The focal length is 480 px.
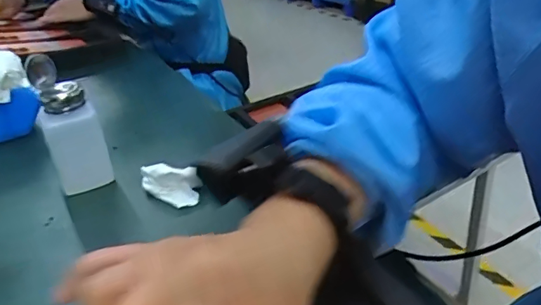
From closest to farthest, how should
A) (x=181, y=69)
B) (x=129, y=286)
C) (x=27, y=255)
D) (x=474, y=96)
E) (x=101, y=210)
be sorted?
(x=129, y=286), (x=474, y=96), (x=27, y=255), (x=101, y=210), (x=181, y=69)

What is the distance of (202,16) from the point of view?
1.072 metres

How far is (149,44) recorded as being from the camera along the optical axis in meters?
1.022

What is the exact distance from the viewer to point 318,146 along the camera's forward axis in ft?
1.038

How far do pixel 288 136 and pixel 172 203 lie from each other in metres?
0.172

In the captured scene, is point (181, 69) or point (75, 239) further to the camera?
point (181, 69)

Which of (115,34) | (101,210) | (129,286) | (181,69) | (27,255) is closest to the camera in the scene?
(129,286)

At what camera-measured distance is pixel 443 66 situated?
0.966ft

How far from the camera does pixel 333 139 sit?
0.993 feet

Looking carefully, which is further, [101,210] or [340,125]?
[101,210]

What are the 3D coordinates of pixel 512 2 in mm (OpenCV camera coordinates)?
(128, -79, 251)

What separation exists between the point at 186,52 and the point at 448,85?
0.884 meters

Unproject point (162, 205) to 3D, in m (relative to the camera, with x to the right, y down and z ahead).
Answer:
(-0.103, 0.050, 0.455)

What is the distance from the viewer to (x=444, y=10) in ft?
0.991

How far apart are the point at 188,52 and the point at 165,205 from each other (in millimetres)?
721

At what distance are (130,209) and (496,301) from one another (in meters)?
1.103

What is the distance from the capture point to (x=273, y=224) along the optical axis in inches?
10.63

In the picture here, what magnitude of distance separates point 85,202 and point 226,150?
8.95 inches

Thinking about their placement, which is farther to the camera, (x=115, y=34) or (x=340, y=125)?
(x=115, y=34)

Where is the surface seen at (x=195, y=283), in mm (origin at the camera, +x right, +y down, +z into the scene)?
(-34, 59, 215)

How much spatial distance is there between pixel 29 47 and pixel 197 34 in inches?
14.55

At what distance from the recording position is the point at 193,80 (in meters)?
1.127

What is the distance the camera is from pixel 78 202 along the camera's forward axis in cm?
47.1
